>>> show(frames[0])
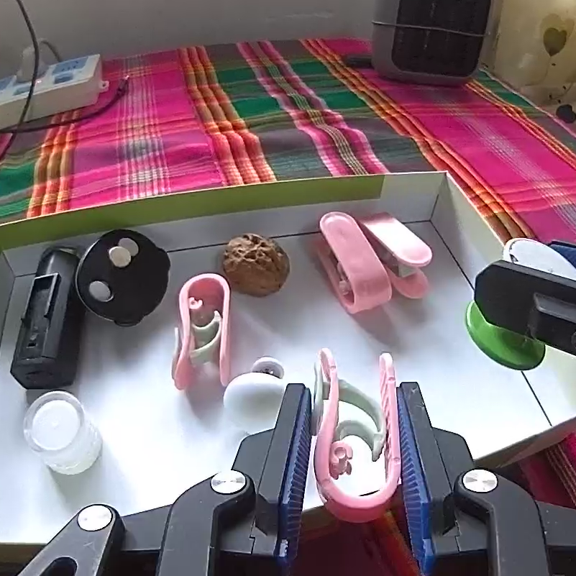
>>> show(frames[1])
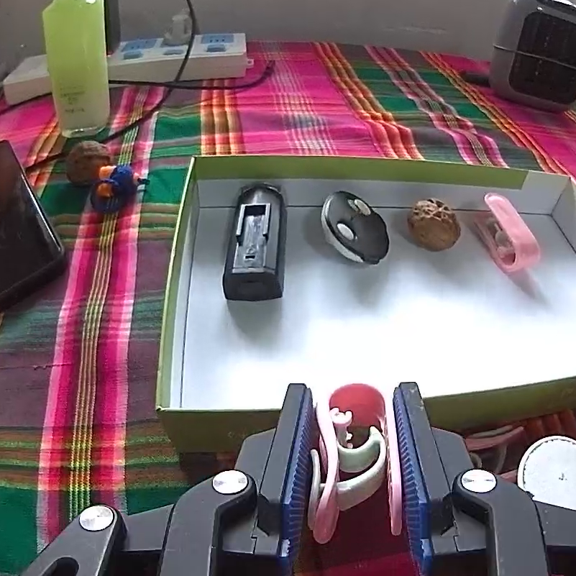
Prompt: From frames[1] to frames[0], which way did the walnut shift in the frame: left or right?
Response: left

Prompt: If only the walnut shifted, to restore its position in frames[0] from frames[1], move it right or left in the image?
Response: left

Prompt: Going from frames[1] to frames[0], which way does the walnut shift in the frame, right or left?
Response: left

